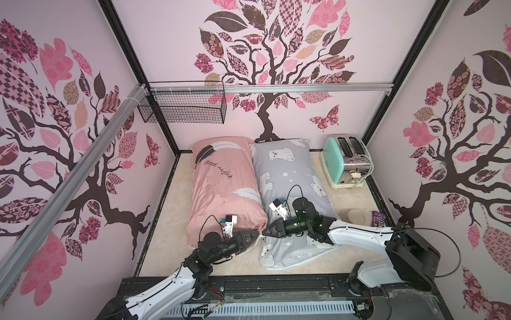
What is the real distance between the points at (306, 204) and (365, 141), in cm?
78.4
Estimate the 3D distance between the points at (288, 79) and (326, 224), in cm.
69.8
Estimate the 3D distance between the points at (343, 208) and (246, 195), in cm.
50.7
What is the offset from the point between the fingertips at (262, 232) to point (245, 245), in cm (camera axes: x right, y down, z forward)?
-5.9, 2.7, -5.6
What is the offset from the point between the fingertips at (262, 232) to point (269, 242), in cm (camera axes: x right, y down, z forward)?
3.1, 6.2, 6.9
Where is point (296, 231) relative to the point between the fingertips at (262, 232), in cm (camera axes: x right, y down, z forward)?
12.5, -2.3, -5.5
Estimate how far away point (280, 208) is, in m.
0.76
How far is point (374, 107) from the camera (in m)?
1.08
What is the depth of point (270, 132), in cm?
118.9
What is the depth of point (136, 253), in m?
0.86
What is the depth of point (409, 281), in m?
0.46
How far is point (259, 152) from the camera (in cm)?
106.2
